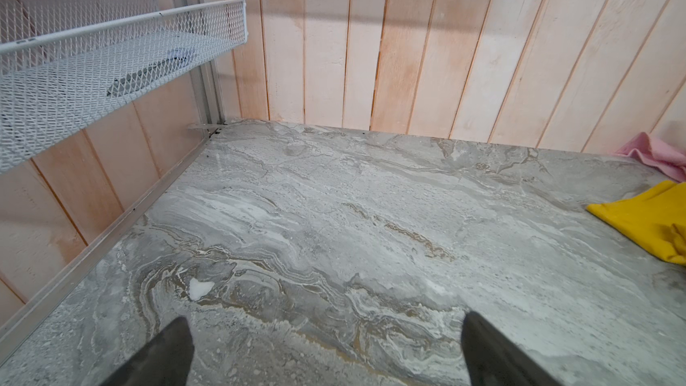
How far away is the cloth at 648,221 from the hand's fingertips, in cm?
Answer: 40.6 centimeters
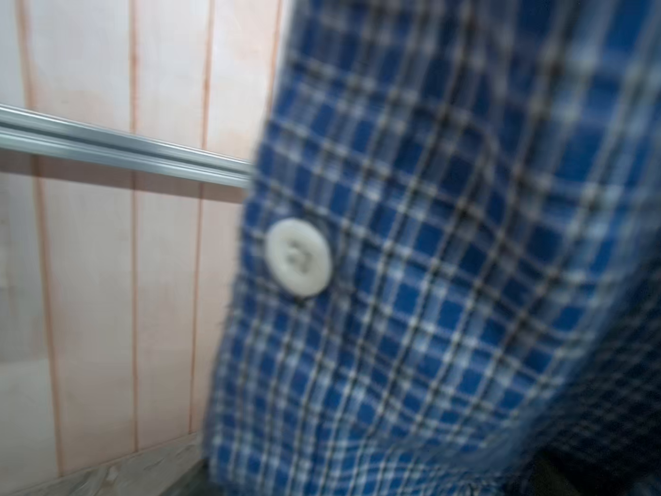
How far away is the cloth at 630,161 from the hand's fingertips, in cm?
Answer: 9.2 centimeters
